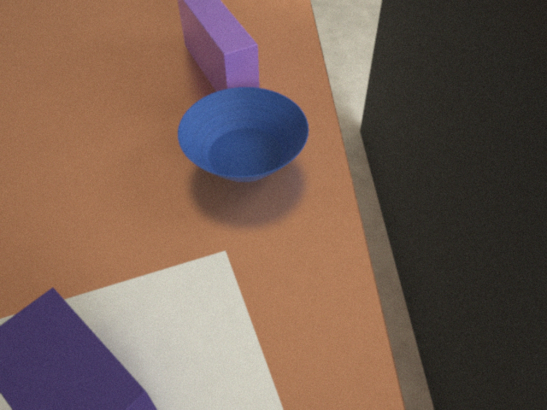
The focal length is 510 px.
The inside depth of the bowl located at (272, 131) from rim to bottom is 4.0cm.
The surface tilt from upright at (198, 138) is 37 deg.
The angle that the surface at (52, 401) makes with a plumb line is 90 deg.
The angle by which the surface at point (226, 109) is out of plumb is 36 deg.
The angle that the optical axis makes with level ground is 51 deg.
